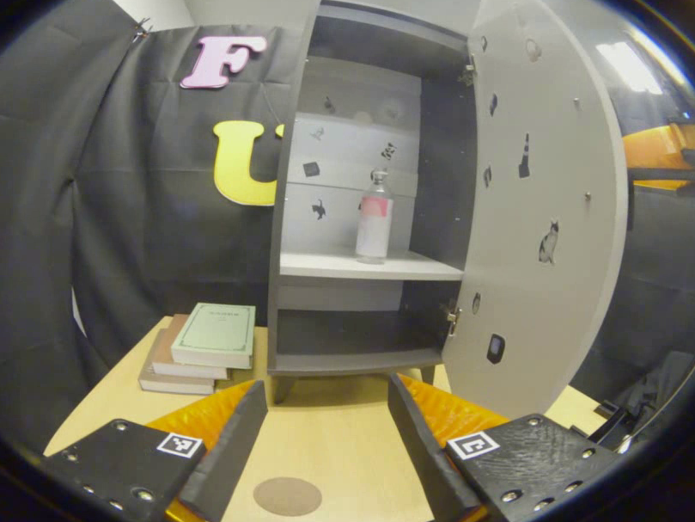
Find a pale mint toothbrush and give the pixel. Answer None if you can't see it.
None

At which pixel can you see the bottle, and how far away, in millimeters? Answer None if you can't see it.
(374, 218), 520 mm

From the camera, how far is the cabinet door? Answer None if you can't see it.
320 mm from the camera.

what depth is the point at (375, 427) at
Maybe 478 mm.

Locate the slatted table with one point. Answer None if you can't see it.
None

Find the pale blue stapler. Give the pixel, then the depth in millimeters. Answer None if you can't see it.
None

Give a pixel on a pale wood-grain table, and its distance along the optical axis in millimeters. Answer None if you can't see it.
(329, 440), 429 mm

